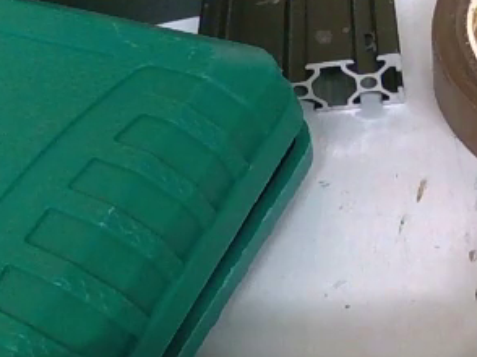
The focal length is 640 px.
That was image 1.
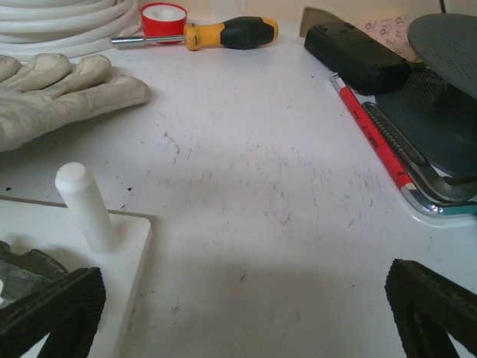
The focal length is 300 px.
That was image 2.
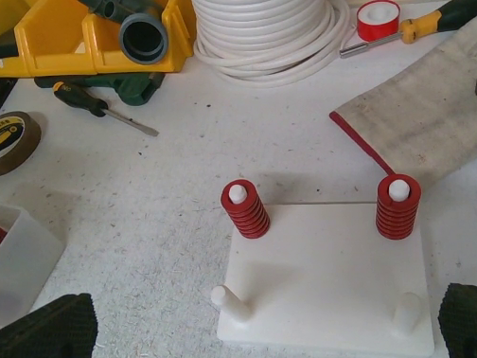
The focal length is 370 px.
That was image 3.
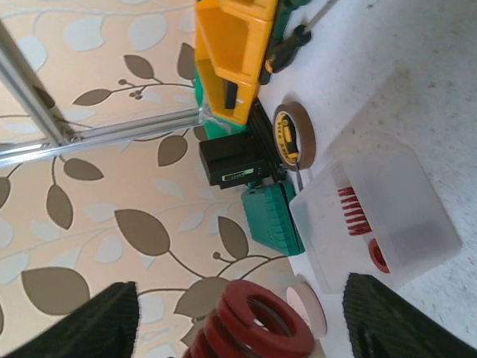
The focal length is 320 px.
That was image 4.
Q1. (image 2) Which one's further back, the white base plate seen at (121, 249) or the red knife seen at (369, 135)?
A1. the red knife

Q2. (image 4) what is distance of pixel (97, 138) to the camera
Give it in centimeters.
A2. 77.1 cm

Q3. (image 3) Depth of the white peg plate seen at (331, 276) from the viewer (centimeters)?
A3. 29.0 cm

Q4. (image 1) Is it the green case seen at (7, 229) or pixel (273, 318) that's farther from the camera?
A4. pixel (273, 318)

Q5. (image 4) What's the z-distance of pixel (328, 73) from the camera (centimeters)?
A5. 36.1 cm

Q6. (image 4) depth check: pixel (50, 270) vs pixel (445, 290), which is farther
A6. pixel (50, 270)

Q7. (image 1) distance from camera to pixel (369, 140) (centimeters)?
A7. 17.8 cm

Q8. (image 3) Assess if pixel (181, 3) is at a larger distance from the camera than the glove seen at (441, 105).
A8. yep

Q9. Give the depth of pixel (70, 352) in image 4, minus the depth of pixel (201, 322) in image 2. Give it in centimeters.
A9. -9.3 cm

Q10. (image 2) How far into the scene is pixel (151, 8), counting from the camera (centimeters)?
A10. 32.9 cm

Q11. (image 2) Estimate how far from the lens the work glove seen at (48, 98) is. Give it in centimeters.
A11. 19.0 cm

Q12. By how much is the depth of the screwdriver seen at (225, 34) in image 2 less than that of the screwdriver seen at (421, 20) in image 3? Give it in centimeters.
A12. 8.4 cm

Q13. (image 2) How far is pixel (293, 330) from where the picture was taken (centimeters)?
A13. 15.6 cm

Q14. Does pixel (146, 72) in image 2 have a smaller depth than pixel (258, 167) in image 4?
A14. yep

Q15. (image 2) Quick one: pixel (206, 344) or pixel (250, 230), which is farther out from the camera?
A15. pixel (250, 230)

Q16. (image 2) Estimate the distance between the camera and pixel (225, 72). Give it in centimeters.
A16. 30.5 cm

